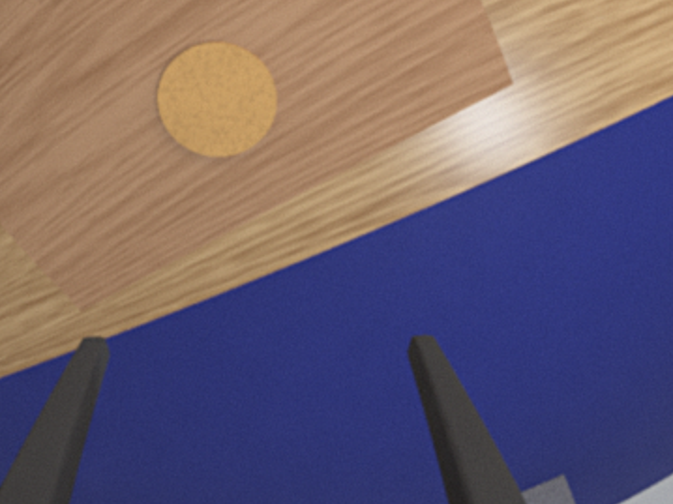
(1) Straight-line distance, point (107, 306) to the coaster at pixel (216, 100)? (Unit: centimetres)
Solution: That's roughly 26 centimetres.
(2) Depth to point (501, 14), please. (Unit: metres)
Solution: Around 0.33 metres.
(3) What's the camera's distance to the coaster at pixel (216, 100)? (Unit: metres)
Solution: Roughly 0.34 metres from the viewpoint.
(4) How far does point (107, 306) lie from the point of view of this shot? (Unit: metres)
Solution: Roughly 0.44 metres from the viewpoint.
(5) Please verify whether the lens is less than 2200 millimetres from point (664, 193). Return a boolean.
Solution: True
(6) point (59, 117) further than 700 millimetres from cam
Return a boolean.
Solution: False
